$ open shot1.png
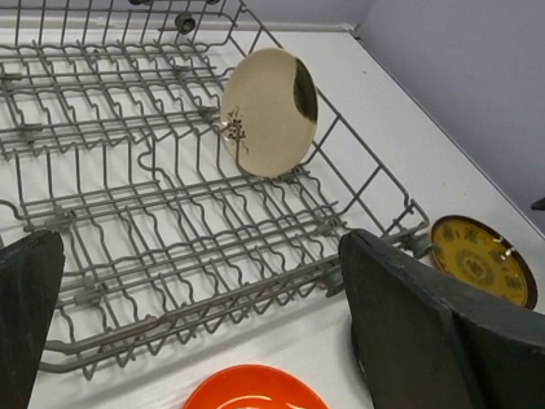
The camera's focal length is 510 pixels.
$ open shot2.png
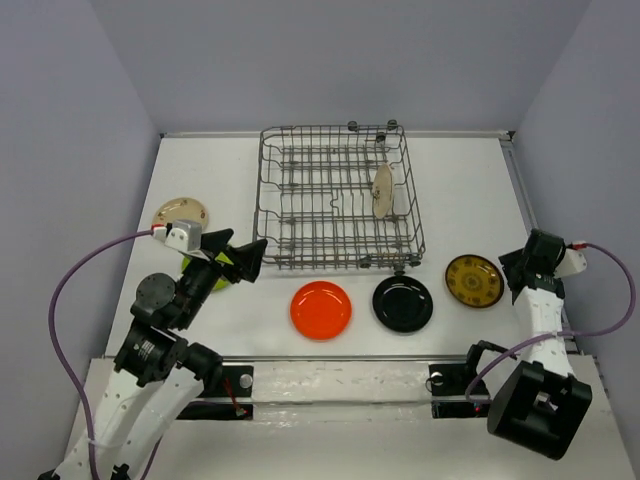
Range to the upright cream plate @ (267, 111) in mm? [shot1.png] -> 598 mm
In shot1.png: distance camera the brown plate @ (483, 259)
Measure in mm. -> 692 mm
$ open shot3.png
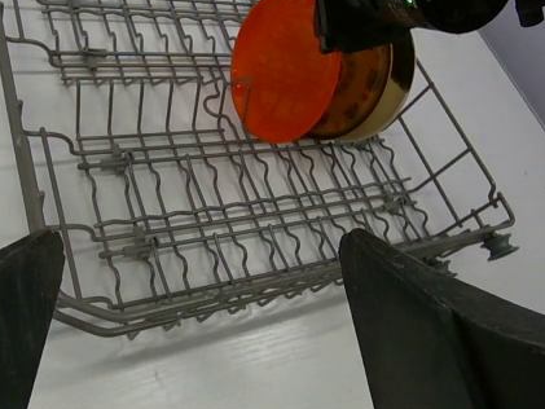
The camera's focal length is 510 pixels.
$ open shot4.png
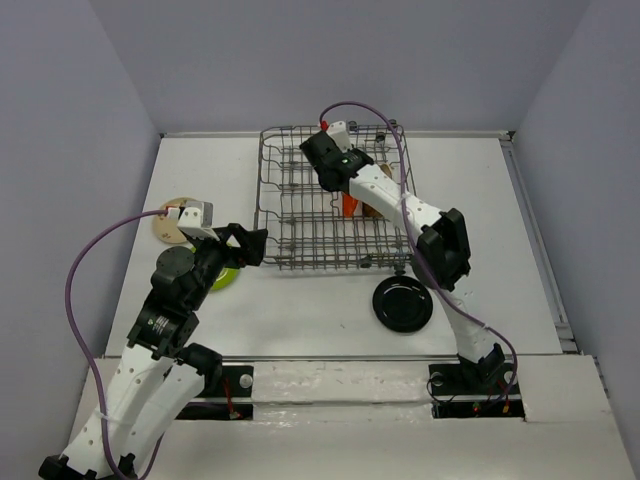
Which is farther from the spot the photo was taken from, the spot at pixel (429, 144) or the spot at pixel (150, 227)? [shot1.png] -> the spot at pixel (429, 144)
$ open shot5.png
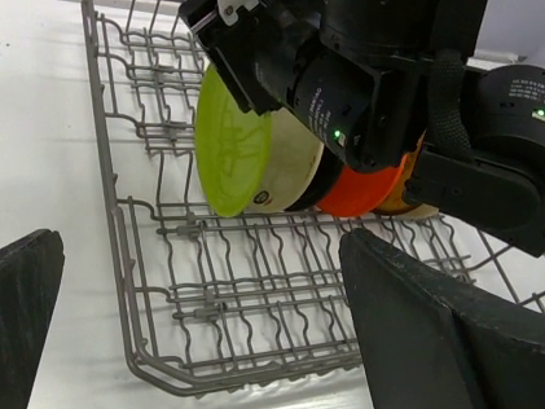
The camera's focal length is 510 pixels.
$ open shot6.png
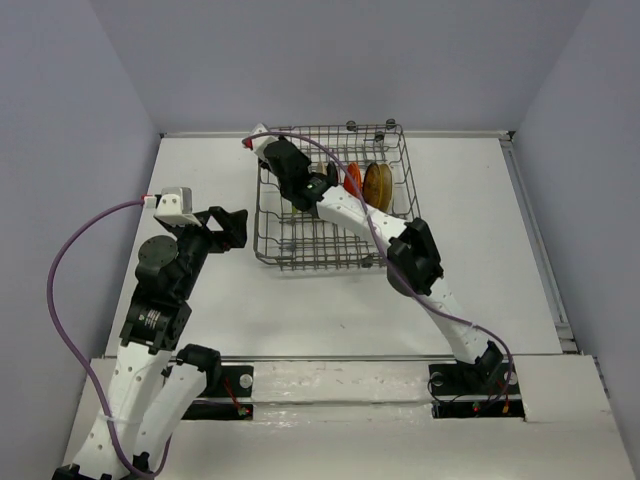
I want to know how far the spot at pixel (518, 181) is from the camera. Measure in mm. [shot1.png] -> 866 mm
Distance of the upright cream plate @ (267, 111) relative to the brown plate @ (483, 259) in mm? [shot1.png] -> 346 mm
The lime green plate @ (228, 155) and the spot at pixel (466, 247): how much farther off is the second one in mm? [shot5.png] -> 182 mm
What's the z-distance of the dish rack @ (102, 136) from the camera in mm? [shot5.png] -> 417 mm
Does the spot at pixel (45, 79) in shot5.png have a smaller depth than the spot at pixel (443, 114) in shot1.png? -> yes
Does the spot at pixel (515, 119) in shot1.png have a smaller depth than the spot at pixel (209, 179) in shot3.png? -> no
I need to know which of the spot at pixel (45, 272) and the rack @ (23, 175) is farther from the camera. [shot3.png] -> the rack @ (23, 175)
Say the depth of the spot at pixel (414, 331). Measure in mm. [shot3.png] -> 99 mm
